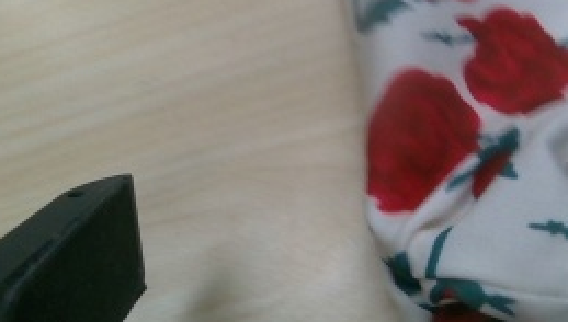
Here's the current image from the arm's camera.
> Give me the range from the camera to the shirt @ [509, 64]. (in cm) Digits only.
10.8
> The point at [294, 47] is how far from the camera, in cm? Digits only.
13.8
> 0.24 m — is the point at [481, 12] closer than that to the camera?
yes
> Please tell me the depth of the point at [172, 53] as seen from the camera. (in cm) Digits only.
14.6
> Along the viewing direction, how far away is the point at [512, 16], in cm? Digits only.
11.4
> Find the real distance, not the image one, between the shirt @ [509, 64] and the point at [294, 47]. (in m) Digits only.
0.059
